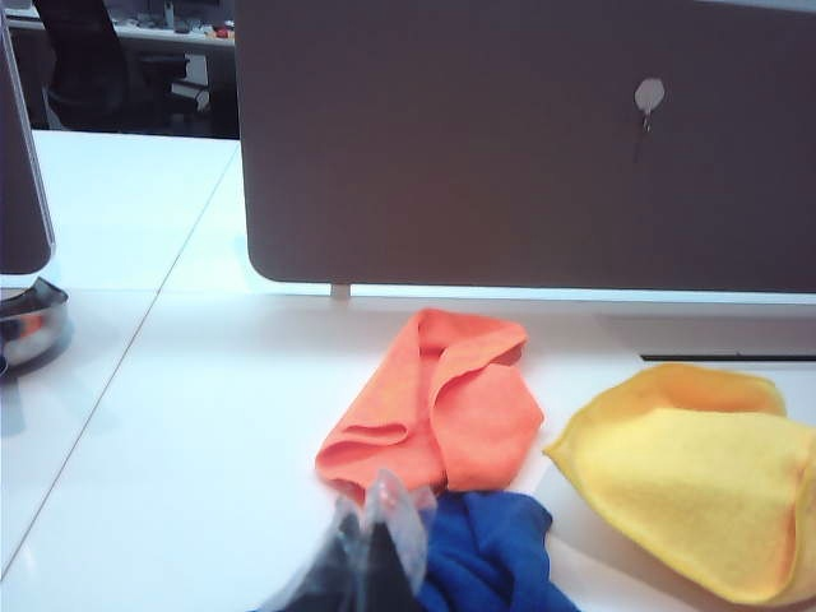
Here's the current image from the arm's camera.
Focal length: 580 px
The along-axis distance from the fingertips to the yellow rag works out to 23.2 cm.
Centering the tool tip on the orange cloth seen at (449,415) calls for a sideways translation of 3.1 cm to the right.
The forward distance from the fingertips along the tool axis to the orange cloth is 30.4 cm.
With respect to the gripper tips, the lateral displacement of the yellow rag is 18.8 cm to the right.
